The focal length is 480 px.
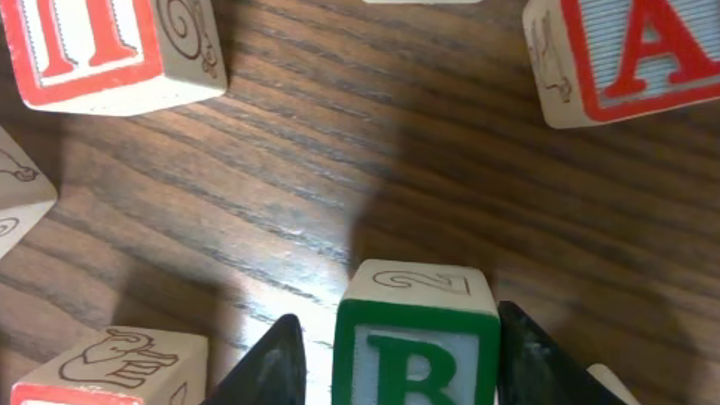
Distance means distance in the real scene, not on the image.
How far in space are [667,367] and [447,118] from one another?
78 millimetres

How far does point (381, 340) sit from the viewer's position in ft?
0.292

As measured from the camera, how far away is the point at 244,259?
0.125 metres

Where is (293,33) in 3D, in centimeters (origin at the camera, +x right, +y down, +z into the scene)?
(-1.6, -4.1, 11.6)

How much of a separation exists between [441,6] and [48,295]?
127 mm

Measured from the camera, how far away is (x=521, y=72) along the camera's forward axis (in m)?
0.109

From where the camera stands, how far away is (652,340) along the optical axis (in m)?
0.111

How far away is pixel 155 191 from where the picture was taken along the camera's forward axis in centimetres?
12.6

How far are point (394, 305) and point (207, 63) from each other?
6.8 centimetres

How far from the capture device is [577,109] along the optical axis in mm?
83

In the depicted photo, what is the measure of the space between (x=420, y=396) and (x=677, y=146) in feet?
0.261

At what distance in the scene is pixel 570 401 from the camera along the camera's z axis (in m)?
0.062

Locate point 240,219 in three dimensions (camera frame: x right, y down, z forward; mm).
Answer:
(-30, 4, 124)

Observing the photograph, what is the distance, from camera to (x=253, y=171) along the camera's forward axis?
0.399 ft

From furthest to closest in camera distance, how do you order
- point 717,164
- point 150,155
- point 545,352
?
point 150,155, point 717,164, point 545,352

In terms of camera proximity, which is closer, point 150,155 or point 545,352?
point 545,352

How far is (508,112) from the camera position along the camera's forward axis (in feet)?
0.361

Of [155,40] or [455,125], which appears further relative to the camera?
[455,125]

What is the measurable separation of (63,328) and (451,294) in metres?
0.106

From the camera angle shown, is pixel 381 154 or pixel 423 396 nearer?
pixel 423 396

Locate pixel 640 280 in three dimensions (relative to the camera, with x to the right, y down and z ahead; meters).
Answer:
(0.066, 0.018, 0.110)

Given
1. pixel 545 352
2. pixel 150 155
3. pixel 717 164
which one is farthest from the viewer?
pixel 150 155
